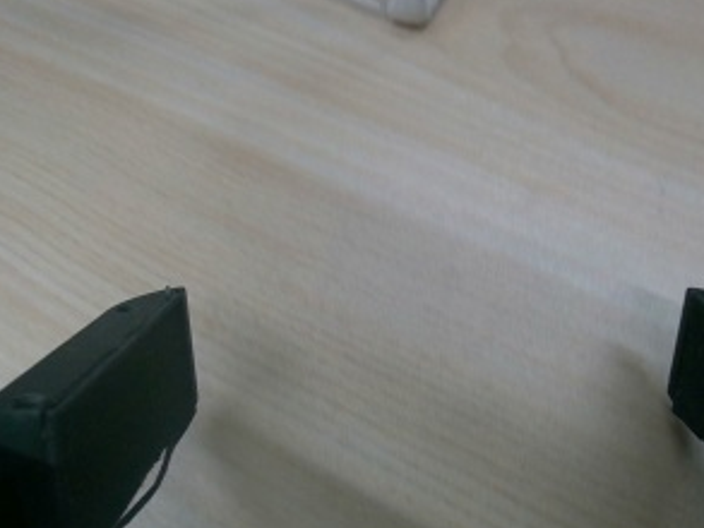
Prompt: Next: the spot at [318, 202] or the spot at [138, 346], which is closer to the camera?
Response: the spot at [138, 346]

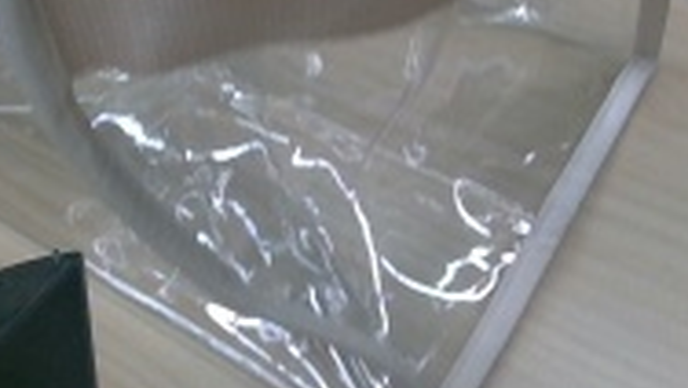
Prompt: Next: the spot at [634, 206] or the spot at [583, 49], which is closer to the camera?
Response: the spot at [634, 206]

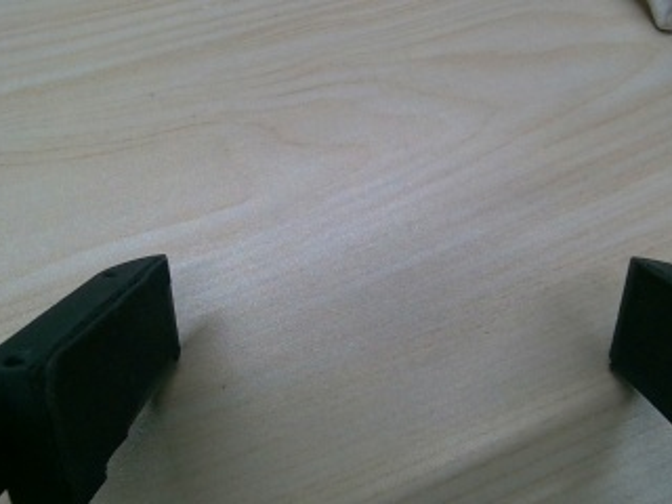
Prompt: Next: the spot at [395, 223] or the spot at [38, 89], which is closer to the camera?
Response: the spot at [395, 223]

